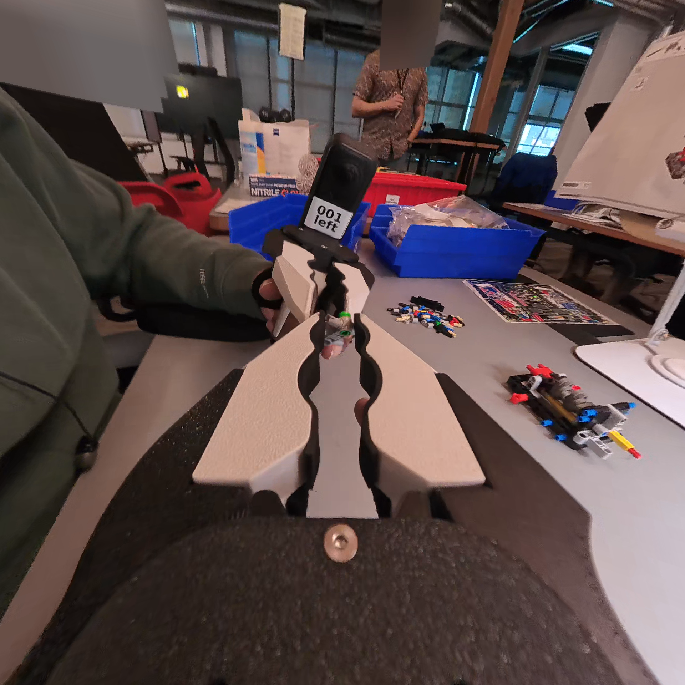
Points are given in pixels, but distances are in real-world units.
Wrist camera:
- the spot at [527, 249]–the spot at [146, 147] distance: 484.9cm
- closest to lens, the spot at [146, 147] or the spot at [177, 381]: The spot at [177, 381]
- the spot at [276, 309] distance from lens: 25.7cm
- camera range to the spot at [365, 160]: 23.1cm
- the spot at [527, 249] camera depth: 57.6cm
- distance from camera to the spot at [230, 105]: 431.7cm
